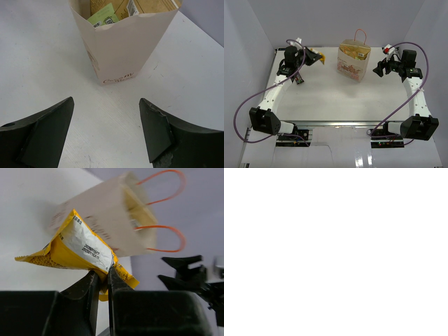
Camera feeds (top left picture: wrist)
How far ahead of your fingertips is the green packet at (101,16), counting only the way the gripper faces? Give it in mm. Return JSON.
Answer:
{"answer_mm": 176}
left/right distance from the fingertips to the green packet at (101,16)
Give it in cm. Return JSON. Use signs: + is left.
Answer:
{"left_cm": 1.5}
